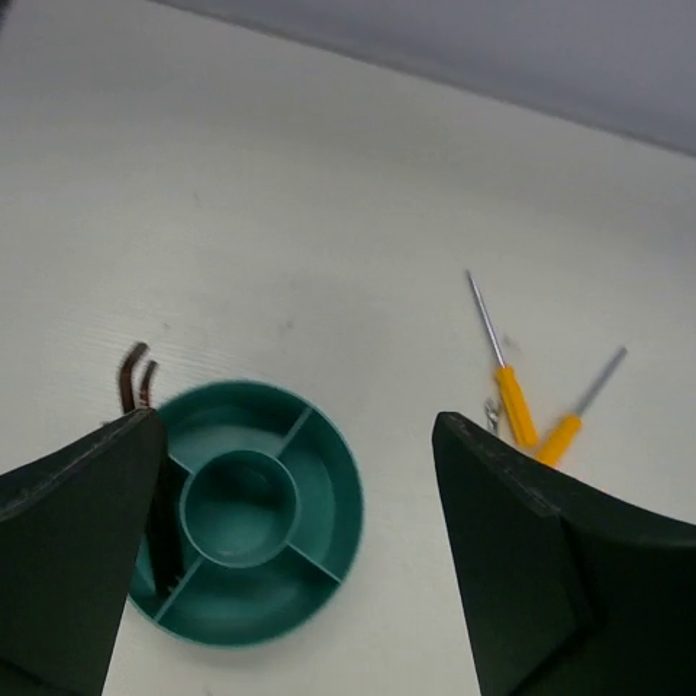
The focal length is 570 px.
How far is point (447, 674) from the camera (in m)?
0.404
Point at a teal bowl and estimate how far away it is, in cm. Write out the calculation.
Location: (350, 486)
Opposite edges: (232, 645), (273, 386)
Size in pixels = sqrt((273 - 232)^2 + (645 - 386)^2) = 262 px
True size: about 14.8 cm
Distance from the camera = focal length * true size / size in pixels = 570 * 14.8 / 262 = 32.2 cm
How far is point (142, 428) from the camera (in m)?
0.136
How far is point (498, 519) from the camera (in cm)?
9.8
